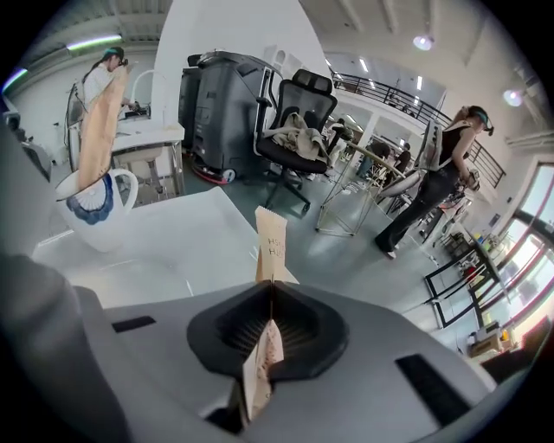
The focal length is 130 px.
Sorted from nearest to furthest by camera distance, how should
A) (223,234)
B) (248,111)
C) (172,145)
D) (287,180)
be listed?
(223,234) < (172,145) < (248,111) < (287,180)

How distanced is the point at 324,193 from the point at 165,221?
168.0 centimetres

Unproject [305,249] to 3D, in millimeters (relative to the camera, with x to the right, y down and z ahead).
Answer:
(207, 207, 850)

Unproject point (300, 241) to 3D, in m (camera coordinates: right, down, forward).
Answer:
(0.184, 0.160, 0.888)

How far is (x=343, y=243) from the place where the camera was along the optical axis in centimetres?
100.8

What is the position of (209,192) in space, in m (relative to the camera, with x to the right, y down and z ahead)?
(-0.122, -0.050, 0.231)

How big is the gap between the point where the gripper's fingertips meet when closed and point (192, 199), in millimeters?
190

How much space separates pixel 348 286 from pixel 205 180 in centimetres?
139.0

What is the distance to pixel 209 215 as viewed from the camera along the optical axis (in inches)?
7.55

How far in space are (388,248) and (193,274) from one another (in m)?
1.58

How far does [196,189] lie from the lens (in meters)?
0.96

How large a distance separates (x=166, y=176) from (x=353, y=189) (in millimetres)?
2772

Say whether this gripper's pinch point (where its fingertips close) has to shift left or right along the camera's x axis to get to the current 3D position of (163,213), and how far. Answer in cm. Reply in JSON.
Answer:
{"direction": "left", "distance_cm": 16.6}

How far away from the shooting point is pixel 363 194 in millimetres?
2240

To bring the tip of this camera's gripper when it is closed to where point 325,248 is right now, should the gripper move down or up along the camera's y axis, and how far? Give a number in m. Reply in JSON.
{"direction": "down", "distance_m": 0.168}

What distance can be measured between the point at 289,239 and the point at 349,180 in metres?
2.46

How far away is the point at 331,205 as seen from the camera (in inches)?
55.89

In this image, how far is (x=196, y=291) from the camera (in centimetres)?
11.9

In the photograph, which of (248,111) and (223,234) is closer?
(223,234)

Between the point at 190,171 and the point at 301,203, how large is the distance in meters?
1.13

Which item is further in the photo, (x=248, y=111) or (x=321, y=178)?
(x=321, y=178)

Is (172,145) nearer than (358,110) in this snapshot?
Yes

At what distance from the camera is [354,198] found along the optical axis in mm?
1863

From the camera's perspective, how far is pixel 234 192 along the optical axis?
1054 mm

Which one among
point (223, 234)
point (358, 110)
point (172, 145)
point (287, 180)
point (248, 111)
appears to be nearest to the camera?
point (223, 234)

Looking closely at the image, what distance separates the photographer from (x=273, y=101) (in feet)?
2.93

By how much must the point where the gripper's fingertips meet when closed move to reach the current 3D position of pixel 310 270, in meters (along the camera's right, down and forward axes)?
(0.226, 0.261, 0.642)
